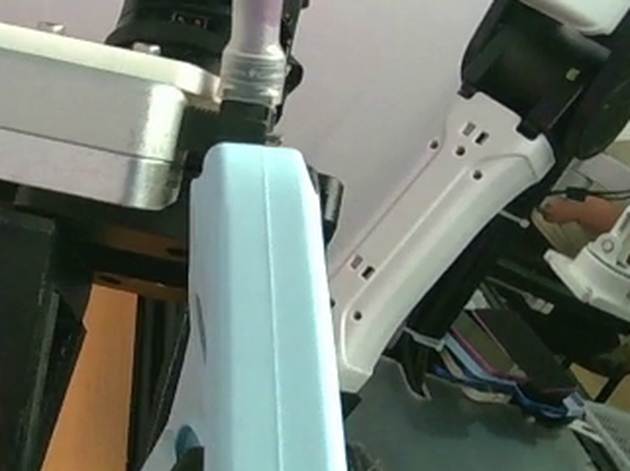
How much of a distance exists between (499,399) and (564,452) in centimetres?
10.0

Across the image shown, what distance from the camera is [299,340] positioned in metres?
0.072

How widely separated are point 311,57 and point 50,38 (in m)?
0.616

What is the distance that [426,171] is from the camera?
18.46 inches

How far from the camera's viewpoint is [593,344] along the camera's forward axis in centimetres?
152.5

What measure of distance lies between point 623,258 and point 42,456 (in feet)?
4.534

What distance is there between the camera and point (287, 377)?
70 mm

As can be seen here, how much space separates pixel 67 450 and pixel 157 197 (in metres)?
0.439

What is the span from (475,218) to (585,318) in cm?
108.4

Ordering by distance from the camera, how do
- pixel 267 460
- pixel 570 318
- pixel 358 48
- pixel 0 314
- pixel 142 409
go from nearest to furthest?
pixel 267 460
pixel 0 314
pixel 142 409
pixel 358 48
pixel 570 318

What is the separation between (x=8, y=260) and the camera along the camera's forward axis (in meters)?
0.188

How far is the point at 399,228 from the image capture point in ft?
1.523

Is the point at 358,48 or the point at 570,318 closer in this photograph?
the point at 358,48

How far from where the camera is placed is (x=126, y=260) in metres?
0.233

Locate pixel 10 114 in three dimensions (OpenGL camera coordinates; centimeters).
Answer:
(-5.4, 2.2, -13.3)

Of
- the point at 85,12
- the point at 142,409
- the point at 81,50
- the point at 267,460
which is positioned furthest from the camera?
the point at 85,12

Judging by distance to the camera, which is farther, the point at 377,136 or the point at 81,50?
the point at 377,136

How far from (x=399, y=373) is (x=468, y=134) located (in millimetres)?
455

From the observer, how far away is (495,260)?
81.5 cm

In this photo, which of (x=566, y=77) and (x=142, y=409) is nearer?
(x=566, y=77)

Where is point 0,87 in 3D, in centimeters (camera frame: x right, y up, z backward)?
(-5.6, 2.6, -13.3)

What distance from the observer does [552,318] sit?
1.432 meters

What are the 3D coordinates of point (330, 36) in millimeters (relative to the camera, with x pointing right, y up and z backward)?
(14, 189, -725)
